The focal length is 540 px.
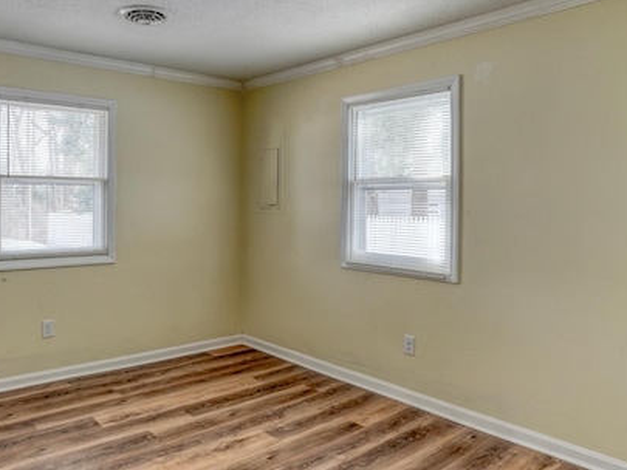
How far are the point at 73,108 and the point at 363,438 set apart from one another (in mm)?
3022

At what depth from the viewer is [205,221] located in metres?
4.74

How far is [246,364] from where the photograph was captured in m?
4.47

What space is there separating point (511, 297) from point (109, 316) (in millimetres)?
2857

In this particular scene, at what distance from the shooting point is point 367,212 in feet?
13.2

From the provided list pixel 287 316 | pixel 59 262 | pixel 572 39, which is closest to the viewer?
pixel 572 39

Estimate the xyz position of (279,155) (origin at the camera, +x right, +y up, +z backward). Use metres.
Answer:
(-0.30, 0.68, -4.62)

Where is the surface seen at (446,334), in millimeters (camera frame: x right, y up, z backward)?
(814, -620, -3584)

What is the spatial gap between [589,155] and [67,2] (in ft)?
9.45

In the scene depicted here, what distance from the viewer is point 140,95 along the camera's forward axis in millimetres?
4216

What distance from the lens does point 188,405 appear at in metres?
3.54

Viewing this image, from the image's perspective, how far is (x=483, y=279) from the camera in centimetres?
340

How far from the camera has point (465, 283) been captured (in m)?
3.48

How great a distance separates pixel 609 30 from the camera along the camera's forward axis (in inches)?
113

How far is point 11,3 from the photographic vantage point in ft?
9.12

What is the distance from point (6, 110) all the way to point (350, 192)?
2536 millimetres

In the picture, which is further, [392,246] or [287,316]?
[287,316]

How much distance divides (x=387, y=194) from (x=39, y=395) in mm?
2769

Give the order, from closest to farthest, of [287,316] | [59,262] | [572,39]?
[572,39] < [59,262] < [287,316]

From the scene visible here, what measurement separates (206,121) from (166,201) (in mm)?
819

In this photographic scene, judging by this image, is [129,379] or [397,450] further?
[129,379]

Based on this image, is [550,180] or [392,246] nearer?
[550,180]

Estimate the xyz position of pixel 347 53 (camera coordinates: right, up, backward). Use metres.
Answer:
(0.24, 1.33, -3.98)
